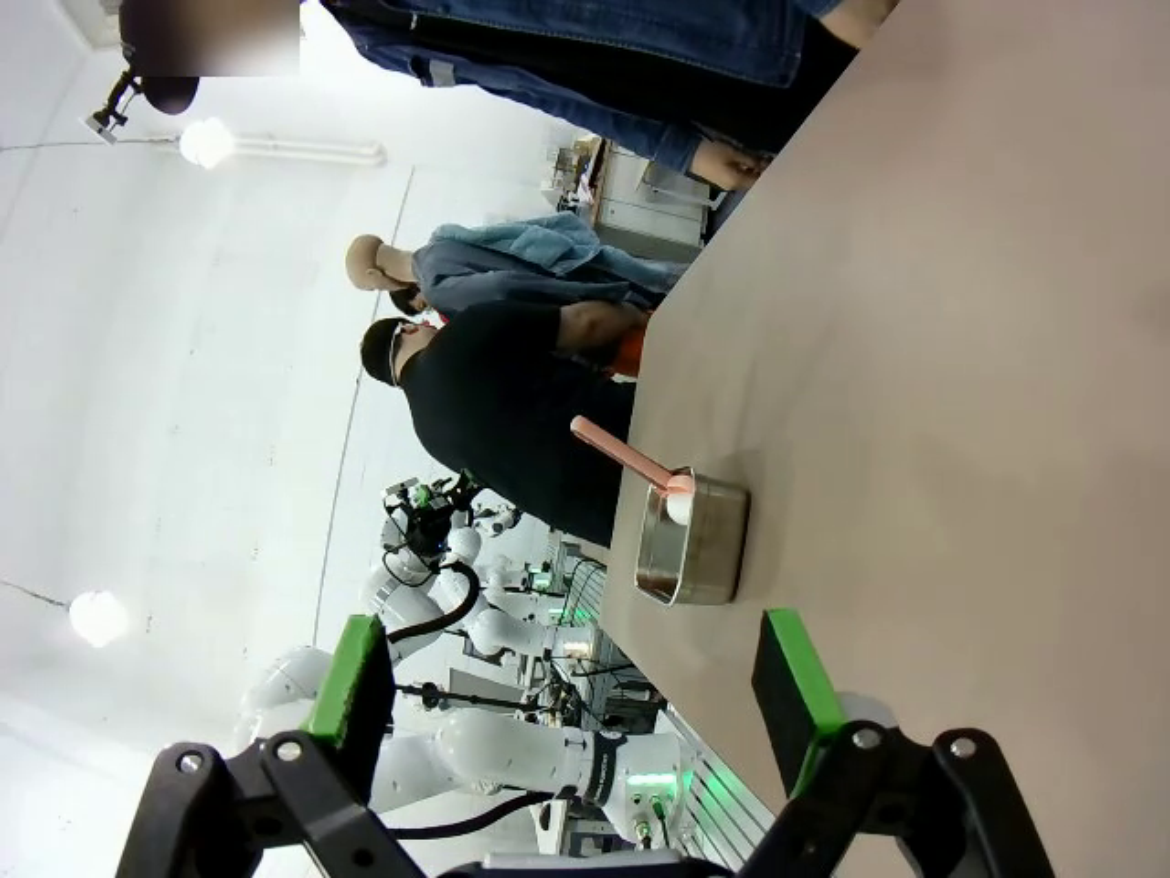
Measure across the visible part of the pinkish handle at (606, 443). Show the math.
Actual size ~ 10.7 cm
Edge pixels: (573, 422), (668, 481)
Size in the image = sqrt((668 - 573)**2 + (481 - 422)**2) = 112 px
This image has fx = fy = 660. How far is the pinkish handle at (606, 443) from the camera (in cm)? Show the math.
Distance from the camera = focal length * actual size / size in the image = 660 * 10.7 / 112 = 63.1 cm
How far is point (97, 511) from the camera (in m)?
3.666
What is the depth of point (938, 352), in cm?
33.0
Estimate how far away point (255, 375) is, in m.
4.212
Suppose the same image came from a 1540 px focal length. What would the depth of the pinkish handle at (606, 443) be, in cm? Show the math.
Distance from the camera = focal length * actual size / size in the image = 1540 * 10.7 / 112 = 147.1 cm
